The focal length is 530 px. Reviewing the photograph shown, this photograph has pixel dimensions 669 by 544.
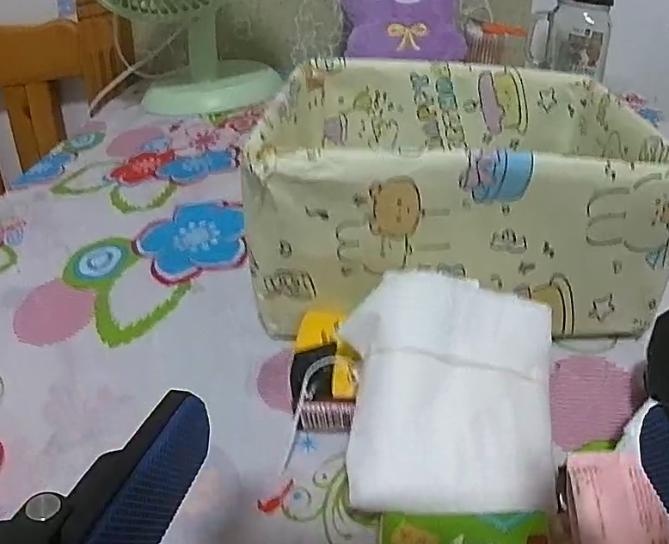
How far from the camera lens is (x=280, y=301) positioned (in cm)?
23.6

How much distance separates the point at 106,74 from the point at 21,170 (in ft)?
0.87

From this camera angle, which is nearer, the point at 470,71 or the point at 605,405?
the point at 605,405

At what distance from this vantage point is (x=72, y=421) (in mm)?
214

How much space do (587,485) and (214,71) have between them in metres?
0.57

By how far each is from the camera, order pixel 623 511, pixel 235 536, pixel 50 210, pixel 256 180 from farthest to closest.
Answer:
pixel 50 210
pixel 256 180
pixel 235 536
pixel 623 511

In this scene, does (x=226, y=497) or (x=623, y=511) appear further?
(x=226, y=497)

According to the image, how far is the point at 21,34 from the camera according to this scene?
61.7 centimetres

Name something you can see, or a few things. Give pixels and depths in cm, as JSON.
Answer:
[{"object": "tissue pack", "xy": [450, 401], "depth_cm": 16.7}]

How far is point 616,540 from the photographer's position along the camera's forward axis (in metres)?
0.14

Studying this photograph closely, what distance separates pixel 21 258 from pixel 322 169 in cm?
25.4

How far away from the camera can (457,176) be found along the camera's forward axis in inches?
7.53

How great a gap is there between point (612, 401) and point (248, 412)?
161mm

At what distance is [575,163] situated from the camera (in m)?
0.19

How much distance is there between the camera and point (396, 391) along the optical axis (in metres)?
0.17

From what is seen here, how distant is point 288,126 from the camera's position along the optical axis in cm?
25.6

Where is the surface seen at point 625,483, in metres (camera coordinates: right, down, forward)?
(0.096, 0.074, 0.150)

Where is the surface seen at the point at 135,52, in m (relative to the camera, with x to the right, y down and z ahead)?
(-0.291, -0.299, 0.666)
